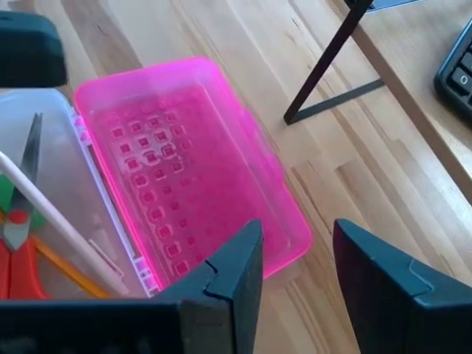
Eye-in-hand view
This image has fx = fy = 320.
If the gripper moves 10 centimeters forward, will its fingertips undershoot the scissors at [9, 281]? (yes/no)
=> No.
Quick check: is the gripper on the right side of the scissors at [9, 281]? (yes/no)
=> Yes.
